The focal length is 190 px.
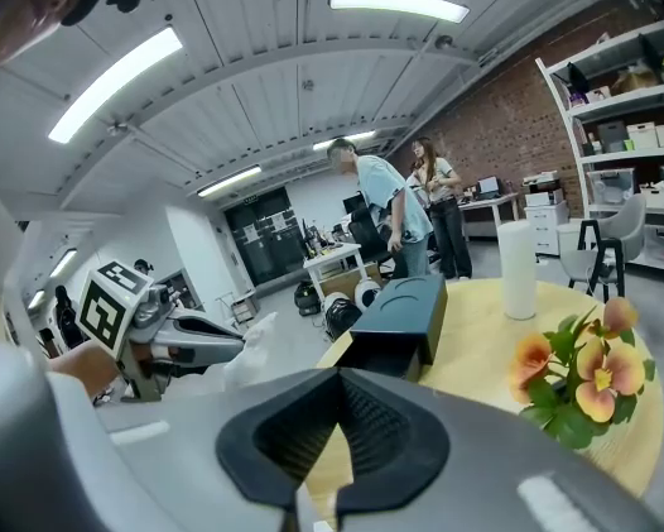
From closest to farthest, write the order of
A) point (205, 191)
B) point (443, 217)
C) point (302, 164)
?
point (443, 217), point (205, 191), point (302, 164)

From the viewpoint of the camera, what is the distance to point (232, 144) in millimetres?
2673

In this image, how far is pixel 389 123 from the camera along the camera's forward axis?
3337 mm

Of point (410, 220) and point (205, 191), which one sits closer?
point (410, 220)

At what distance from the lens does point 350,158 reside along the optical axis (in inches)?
46.23

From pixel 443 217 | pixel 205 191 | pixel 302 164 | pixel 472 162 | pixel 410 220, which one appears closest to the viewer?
pixel 410 220

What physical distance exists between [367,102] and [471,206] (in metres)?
2.415

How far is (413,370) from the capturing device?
0.788ft

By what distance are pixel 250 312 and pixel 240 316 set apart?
21.4 cm

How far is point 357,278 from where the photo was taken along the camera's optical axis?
196.4 centimetres

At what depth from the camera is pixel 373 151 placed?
4519 millimetres

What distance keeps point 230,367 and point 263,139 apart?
3.719 meters

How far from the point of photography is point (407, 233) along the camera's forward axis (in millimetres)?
1073

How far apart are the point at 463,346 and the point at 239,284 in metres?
4.998

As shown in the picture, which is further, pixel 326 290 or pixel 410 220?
pixel 326 290

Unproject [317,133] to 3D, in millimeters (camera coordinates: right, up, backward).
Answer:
(-295, 2544, -3269)

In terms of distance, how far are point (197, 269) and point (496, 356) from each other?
3685mm

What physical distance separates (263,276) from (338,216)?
2597 mm

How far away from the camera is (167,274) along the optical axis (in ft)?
7.936

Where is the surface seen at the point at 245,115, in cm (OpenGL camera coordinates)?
(-119.7, 206.9, -213.8)

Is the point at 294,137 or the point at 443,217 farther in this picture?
the point at 294,137

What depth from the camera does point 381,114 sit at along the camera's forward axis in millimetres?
3120

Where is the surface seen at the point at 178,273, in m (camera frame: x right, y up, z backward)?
(-2.352, -0.092, -2.494)
